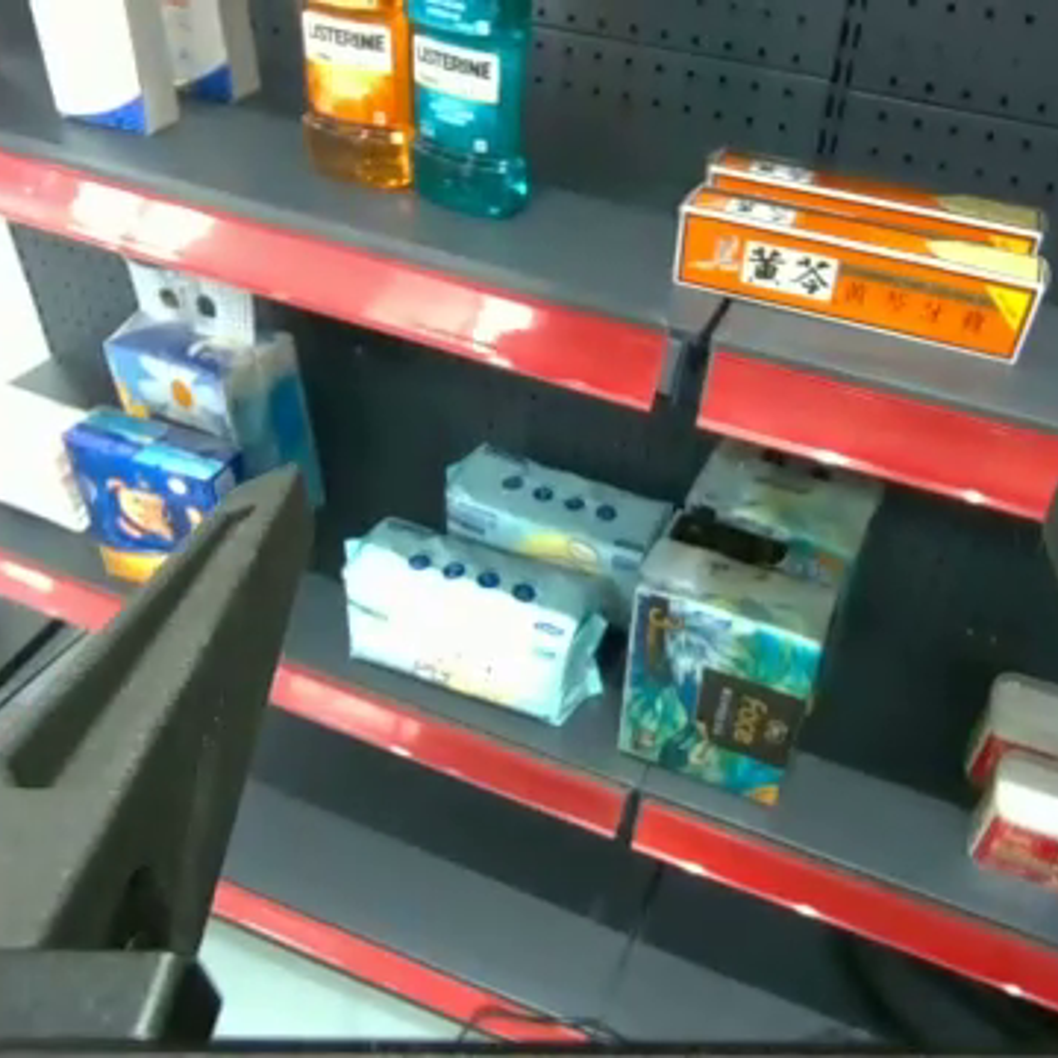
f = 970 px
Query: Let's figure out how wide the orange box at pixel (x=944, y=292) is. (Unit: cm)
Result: 5.0
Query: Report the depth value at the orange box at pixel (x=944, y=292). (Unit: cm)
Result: 48.5
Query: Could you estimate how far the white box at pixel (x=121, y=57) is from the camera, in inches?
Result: 23.4
